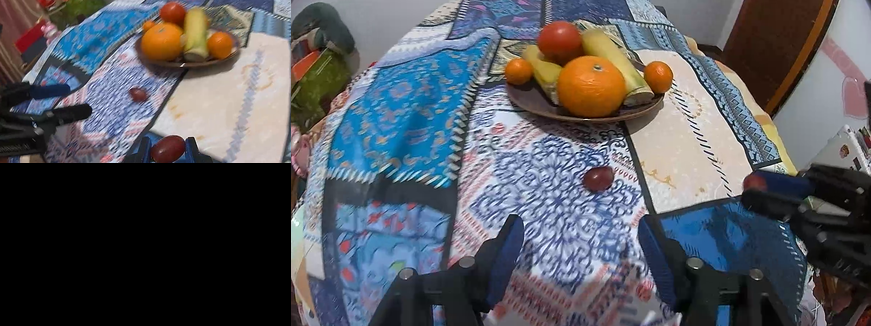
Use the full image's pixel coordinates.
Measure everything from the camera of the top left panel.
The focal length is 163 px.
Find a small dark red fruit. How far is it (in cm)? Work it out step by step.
Position in the image: (168, 150)
Endpoints: (161, 138), (175, 161)
Span in pixels = √((175 - 161)² + (161 - 138)²) = 27 px
True span ≈ 2.0 cm
Depth = focal length × true span / span in pixels = 163 × 2.0 / 27 = 12.1 cm
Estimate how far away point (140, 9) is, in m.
0.431
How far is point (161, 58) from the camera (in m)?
0.222
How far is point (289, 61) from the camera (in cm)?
22.1
